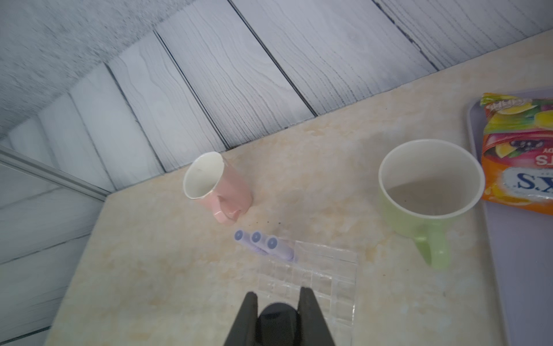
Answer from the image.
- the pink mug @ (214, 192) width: 7.2 cm.
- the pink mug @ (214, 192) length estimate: 11.8 cm.
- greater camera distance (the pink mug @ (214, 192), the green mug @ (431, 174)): The pink mug.
